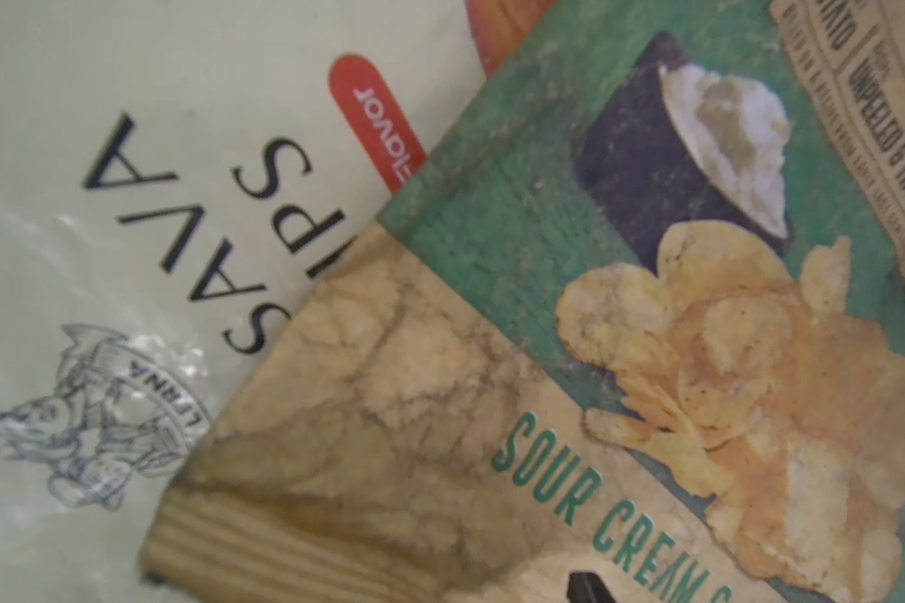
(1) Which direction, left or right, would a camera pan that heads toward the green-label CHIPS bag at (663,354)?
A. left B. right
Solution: B.
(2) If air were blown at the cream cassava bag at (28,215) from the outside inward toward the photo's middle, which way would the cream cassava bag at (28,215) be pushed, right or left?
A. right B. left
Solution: A.
